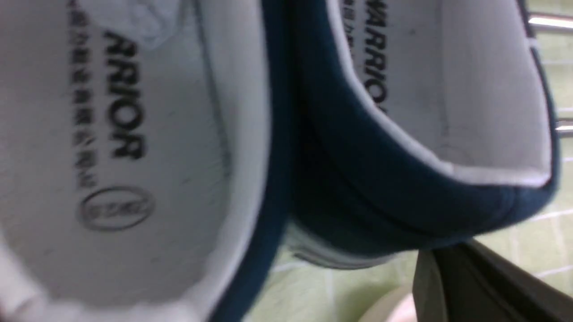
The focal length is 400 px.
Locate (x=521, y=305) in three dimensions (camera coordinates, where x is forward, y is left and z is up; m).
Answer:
(0.077, -0.044, -0.027)

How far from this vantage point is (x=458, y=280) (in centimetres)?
9.2

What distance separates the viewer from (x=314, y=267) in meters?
0.221

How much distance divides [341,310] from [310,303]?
0.019 meters

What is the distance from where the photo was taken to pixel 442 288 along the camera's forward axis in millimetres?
93

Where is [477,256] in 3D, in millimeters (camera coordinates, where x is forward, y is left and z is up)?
(93, -43, -21)

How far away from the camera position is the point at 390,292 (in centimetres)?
22.5

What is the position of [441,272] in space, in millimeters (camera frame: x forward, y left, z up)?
(97, -36, -25)

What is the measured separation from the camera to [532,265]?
274mm

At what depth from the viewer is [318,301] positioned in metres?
0.218

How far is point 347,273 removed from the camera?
227 millimetres

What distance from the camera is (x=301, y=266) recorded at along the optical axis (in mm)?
218

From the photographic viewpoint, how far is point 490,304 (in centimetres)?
8.4
